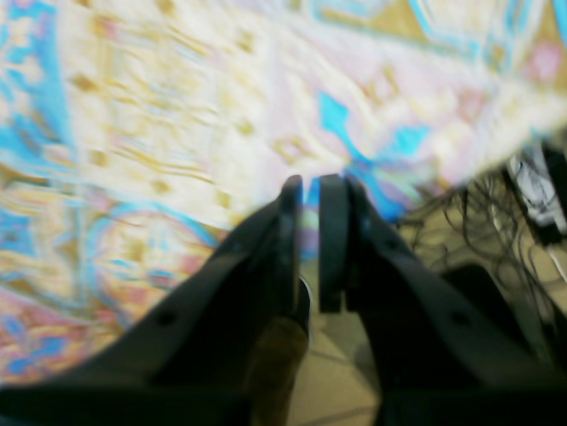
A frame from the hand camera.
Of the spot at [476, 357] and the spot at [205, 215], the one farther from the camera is the spot at [205, 215].
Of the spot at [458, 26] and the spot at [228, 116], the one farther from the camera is the spot at [228, 116].
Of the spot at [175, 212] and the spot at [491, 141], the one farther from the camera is the spot at [175, 212].
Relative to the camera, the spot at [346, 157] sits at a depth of 13.1 centimetres.
